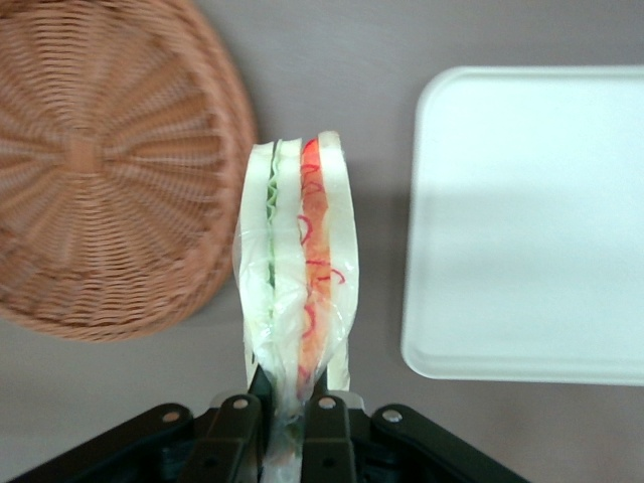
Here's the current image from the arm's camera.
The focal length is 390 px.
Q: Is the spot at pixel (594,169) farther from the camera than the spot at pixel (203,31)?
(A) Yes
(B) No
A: A
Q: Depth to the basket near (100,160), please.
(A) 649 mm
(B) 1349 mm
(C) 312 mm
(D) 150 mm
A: C
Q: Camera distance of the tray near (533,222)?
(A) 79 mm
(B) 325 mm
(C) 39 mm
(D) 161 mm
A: B
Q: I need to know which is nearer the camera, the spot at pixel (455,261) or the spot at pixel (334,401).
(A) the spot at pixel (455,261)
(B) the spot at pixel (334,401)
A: B
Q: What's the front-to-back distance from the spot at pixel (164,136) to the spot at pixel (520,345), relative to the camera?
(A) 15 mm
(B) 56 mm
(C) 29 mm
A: B
